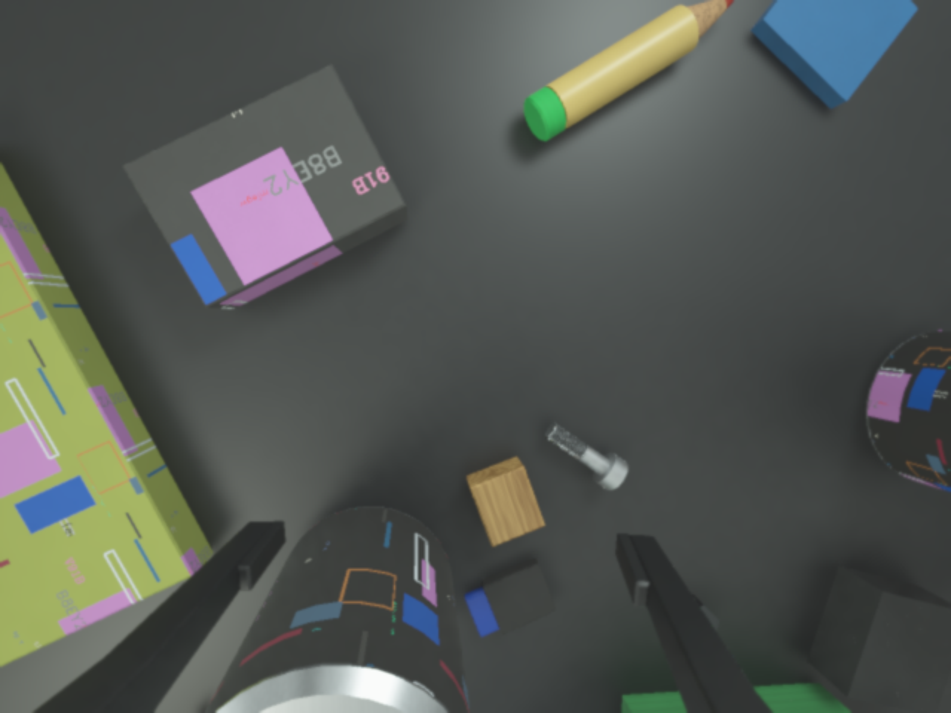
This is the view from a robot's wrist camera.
Homework: given the wrist camera view, must the robot's hand move up or down to point directly at the tile @ x=832, y=39?
Up from the camera's view.

How much do I need to move up or down, in my own frame, to center the gripper on the marker?
Around 13.0 centimetres up, I think.

how should the end effector move to reach the box @ x=269, y=190, relative to itself
7.2 centimetres left, 8.0 centimetres up and 8.8 centimetres forward in the gripper frame.

How much should the hand move in the plane normal to the approach direction to point right at the surface at x=308, y=6?
Move the gripper 6.8 centimetres left and 15.5 centimetres up.

The gripper needs to line up with the block @ x=505, y=501; what side-to-side move does that take?
1.4 centimetres right, more or less.

